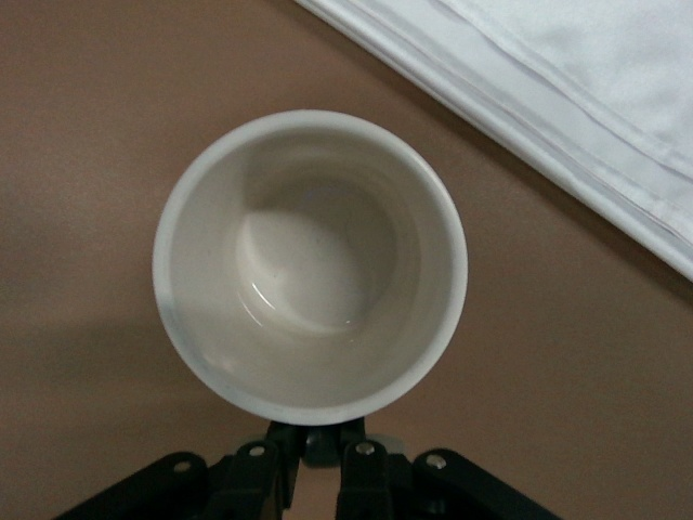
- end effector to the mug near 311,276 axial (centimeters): 2.6
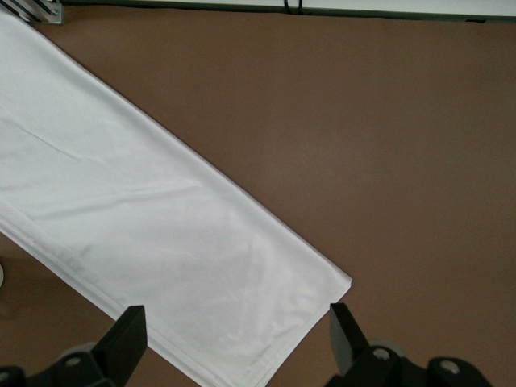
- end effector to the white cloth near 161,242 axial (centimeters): 32.4
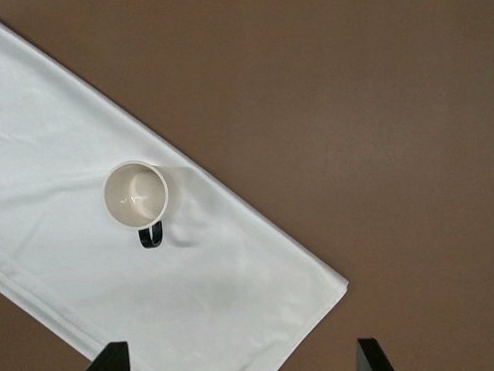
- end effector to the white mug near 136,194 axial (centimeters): 32.6
